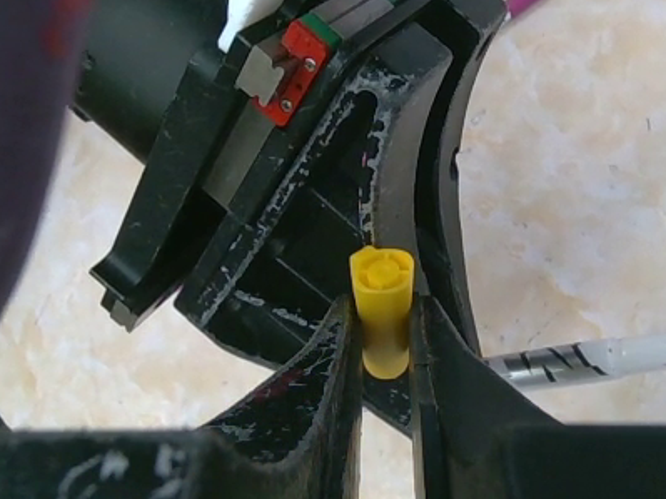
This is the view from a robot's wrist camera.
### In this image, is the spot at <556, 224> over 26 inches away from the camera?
Nope.

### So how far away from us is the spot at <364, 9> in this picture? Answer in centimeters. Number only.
11.3

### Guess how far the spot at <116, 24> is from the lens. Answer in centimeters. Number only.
13.4

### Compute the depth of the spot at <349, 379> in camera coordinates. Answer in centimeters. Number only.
10.4

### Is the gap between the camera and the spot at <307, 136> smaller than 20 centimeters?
Yep.

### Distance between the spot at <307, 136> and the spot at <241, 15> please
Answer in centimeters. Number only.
2.4

